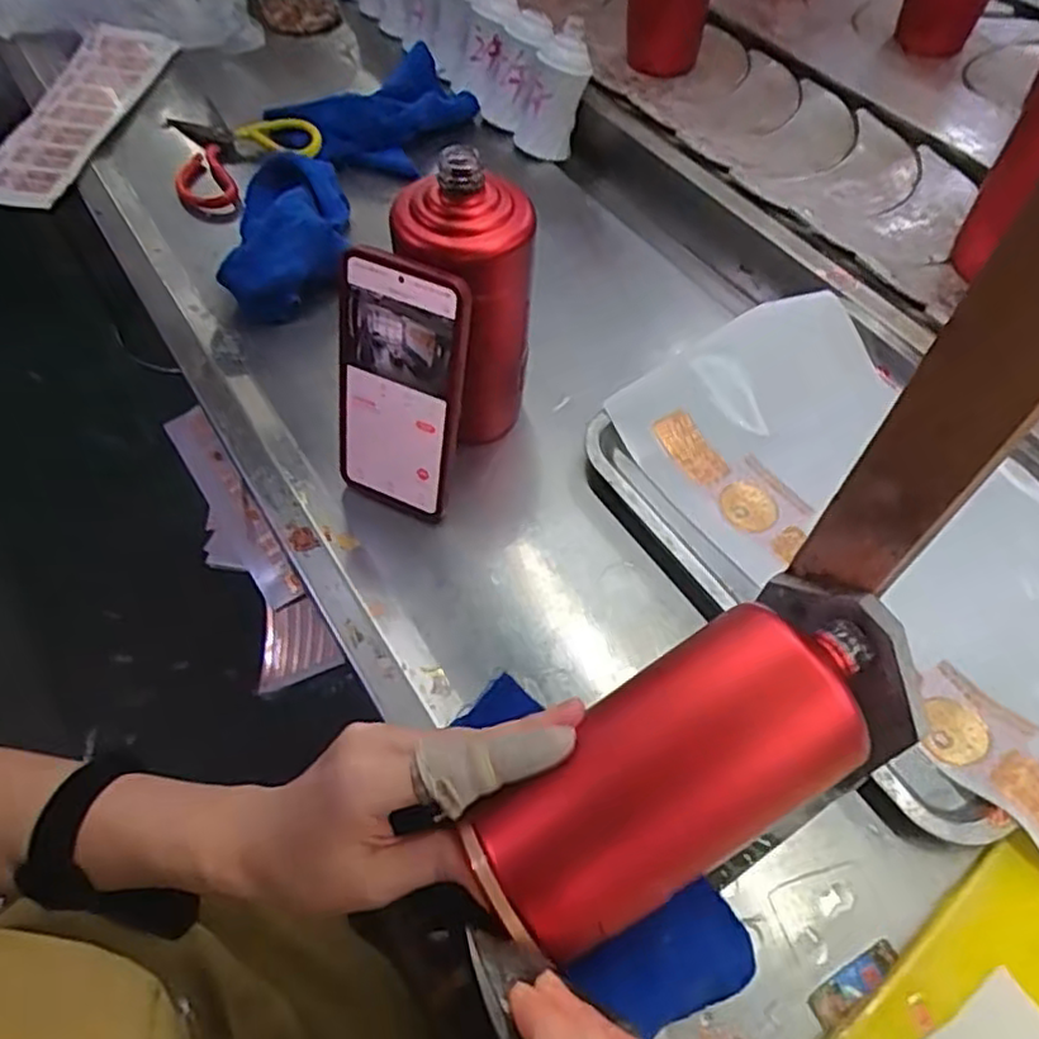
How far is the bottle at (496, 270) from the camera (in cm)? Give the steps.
Opposite edges: (416, 180), (506, 435)
Physical span parallel to the image plane ~ 17.4 cm
Apparent span = sqrt((506 - 416)**2 + (435 - 180)**2) = 270 px
Focal length ~ 740 px
Depth = focal length * physical span / apparent span = 740 * 17.4 / 270 = 47.7 cm
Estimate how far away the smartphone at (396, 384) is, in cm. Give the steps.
Opposite edges: (409, 260), (387, 505)
Physical span parallel to the image plane ~ 15.1 cm
Apparent span = sqrt((409 - 387)**2 + (505 - 260)**2) = 246 px
Depth = focal length * physical span / apparent span = 740 * 15.1 / 246 = 45.4 cm
